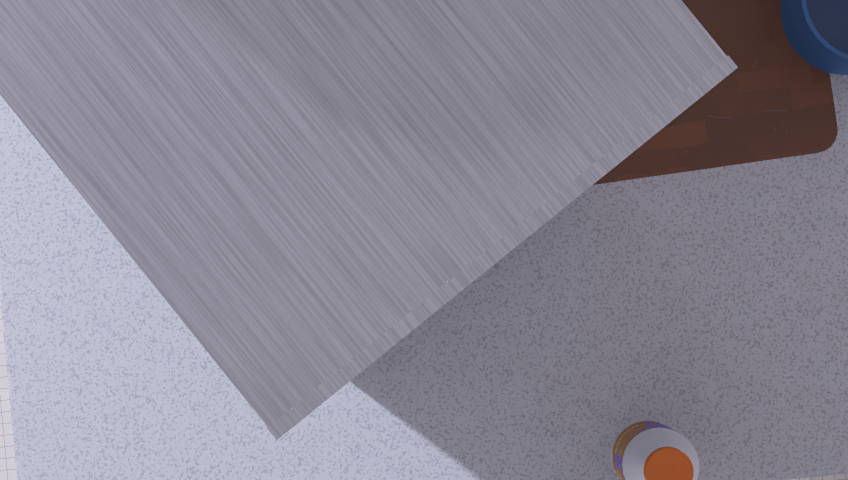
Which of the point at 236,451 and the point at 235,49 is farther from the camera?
the point at 236,451

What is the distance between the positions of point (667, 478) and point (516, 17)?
0.57m

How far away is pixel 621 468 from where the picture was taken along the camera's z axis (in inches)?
55.04

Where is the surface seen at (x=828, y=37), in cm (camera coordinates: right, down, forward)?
(27.9, -14.0, 147.8)

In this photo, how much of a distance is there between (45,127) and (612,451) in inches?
28.35

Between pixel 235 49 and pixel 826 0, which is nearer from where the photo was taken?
pixel 235 49

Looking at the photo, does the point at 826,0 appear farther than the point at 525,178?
Yes

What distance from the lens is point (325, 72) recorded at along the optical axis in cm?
82.5

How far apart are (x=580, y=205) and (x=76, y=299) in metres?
0.35

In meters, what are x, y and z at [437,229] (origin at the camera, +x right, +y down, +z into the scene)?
(0.005, -0.004, 0.824)

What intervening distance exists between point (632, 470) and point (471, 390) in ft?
0.51

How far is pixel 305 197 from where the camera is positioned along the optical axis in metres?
0.82

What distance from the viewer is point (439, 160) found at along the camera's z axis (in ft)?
2.70

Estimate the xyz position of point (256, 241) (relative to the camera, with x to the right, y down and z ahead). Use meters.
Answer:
(-0.064, 0.001, 0.823)

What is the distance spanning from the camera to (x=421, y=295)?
82.3 centimetres

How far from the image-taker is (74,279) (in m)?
1.48

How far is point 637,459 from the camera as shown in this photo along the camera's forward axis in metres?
1.36

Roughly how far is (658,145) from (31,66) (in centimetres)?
72.6

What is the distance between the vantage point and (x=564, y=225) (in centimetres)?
147.9

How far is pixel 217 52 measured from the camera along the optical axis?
825mm

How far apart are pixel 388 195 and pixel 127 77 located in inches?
4.34
